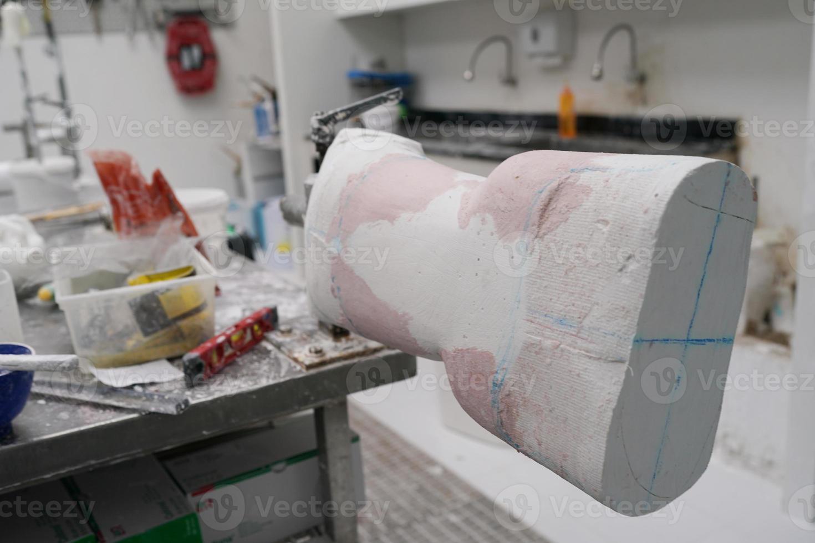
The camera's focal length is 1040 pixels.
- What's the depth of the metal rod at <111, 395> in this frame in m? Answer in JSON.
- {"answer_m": 1.63}
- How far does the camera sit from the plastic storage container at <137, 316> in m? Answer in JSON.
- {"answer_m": 1.73}
